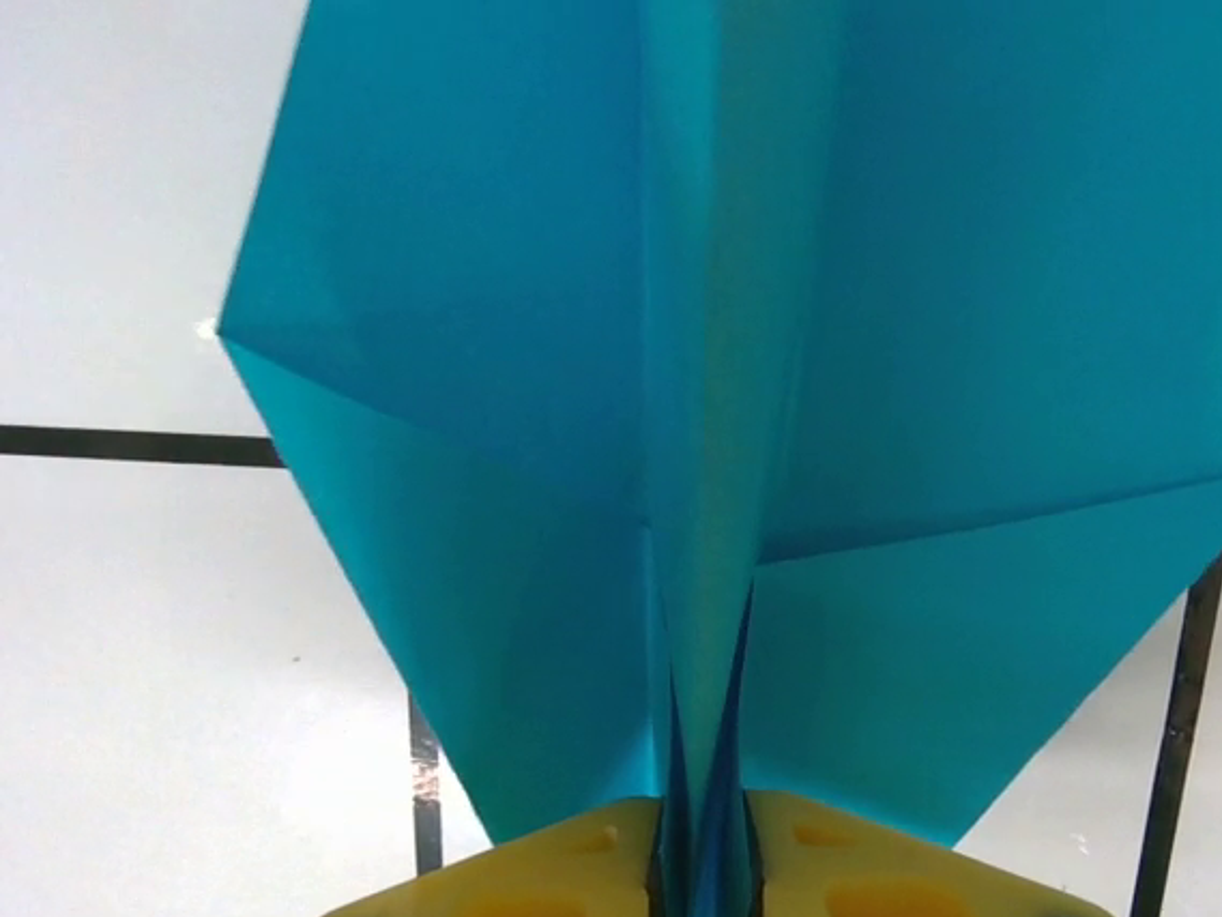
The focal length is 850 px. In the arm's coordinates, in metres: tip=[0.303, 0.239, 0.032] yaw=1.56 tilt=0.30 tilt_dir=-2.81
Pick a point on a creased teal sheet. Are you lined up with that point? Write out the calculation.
Creased teal sheet: at (641, 312)
Spot straight below the gripper: (705, 837)
Gap right in the picture ≈ -0.008 m
Gap up in the picture ≈ 0.057 m
Picture right, in the arm's axes = (cos(yaw), sin(yaw)) = (cos(1.56), sin(1.56)) = (0.011, 1.000)
Picture up, in the arm's axes = (-sin(yaw), cos(yaw)) = (-1.000, 0.011)
Move = gap right × picture right + gap up × picture up = -0.008 × (0.011, 1.000) + 0.057 × (-1.000, 0.011) = (-0.057, -0.007) m
New position = tip + move = (0.303, 0.239) + (-0.057, -0.007) = (0.246, 0.232) m
Length of the move = √((-0.057)² + (-0.007)²) = 0.057 m
Lined up (within 0.02 m)? 0.057 ≥ 0.02, so no
